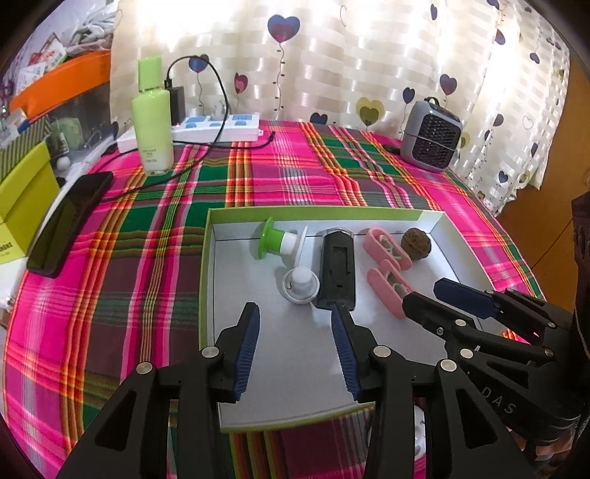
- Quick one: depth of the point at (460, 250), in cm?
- Close to 19.1 centimeters.
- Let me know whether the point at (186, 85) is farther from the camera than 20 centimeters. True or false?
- true
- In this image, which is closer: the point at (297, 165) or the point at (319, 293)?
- Looks like the point at (319, 293).
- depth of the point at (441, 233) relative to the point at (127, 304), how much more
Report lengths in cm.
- Depth difference is 8.3 centimeters.
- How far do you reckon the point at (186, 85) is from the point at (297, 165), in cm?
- Approximately 33.7 centimeters.
